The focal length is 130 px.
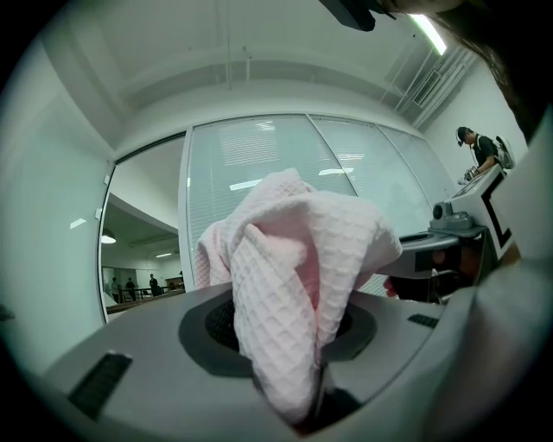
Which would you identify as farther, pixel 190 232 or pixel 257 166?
pixel 257 166

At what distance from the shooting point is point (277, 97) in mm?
1121

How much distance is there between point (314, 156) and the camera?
2.849 feet

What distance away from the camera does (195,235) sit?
0.62 m

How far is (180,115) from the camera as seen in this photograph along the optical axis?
889 millimetres

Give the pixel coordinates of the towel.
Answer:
[302, 251]

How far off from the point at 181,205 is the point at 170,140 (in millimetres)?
722

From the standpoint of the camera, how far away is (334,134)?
3.334 feet

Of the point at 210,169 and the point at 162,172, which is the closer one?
the point at 210,169

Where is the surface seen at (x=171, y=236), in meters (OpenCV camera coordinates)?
(-2.617, 0.428, 2.766)

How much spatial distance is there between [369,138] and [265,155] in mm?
1197

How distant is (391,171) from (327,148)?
708 mm

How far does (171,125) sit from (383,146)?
2.15 m

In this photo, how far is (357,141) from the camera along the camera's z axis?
40.63 inches

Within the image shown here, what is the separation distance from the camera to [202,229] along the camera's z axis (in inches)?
24.91

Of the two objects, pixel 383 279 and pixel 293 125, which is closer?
pixel 383 279

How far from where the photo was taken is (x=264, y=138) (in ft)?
2.87

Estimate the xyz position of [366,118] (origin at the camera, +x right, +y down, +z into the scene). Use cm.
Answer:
(122.9, -135.6, 127.3)
